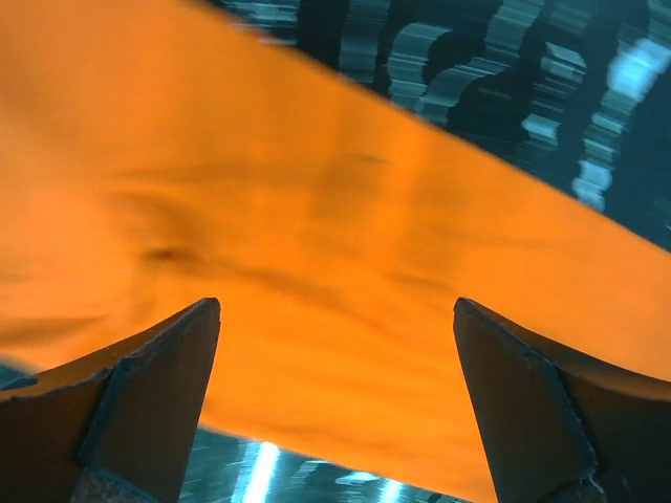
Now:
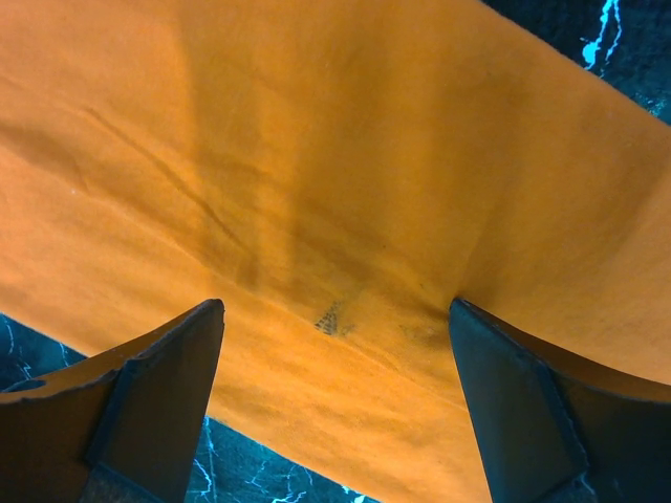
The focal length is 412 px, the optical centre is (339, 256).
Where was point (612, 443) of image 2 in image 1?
on the gripper
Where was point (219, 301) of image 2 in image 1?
on the gripper
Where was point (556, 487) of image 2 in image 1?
on the gripper
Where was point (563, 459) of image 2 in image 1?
on the gripper
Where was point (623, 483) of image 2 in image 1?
on the gripper
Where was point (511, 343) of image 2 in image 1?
on the gripper
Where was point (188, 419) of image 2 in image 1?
on the gripper
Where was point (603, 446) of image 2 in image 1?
on the gripper
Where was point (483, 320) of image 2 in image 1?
on the gripper
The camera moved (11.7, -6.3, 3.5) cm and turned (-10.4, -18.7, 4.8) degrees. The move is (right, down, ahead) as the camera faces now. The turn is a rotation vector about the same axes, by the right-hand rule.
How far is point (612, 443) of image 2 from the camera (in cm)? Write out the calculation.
Same point in image 1: it moves with the camera, so can't triangulate
Estimated depth: about 6.2 cm
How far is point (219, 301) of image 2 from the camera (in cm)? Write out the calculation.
Same point in image 1: it moves with the camera, so can't triangulate
Estimated depth: about 14.9 cm
